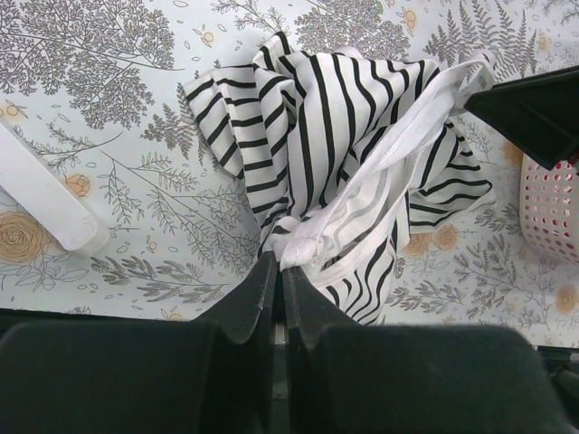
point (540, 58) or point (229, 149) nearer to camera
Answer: point (229, 149)
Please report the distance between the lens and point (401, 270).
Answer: approx. 37.5 centimeters
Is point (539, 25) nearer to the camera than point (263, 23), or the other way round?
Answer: point (263, 23)
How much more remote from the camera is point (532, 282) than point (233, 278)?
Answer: approx. 12.0 centimeters
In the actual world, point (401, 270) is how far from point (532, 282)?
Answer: approx. 19.9 centimeters
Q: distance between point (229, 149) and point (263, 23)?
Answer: approx. 11.5 centimeters
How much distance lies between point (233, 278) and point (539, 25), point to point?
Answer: approx. 44.4 centimeters
